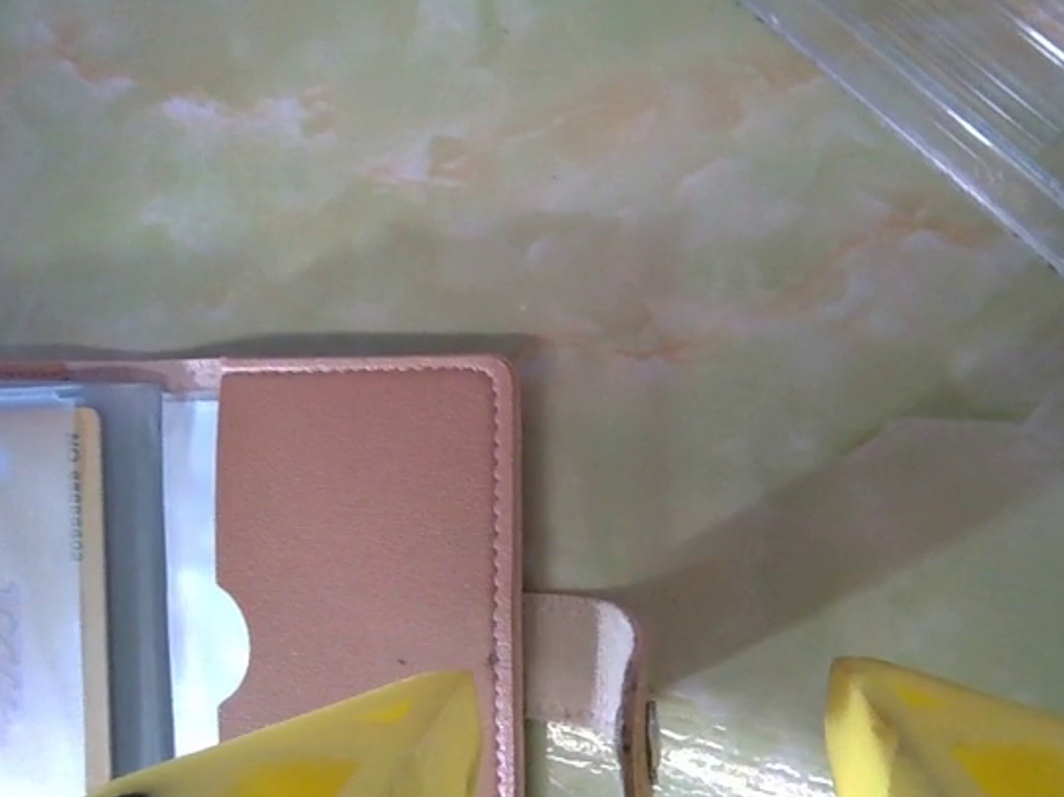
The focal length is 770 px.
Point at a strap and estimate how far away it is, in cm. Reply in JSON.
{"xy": [585, 650], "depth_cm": 13.1}
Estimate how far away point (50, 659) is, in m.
0.152
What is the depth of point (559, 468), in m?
0.133
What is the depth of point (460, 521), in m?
0.135
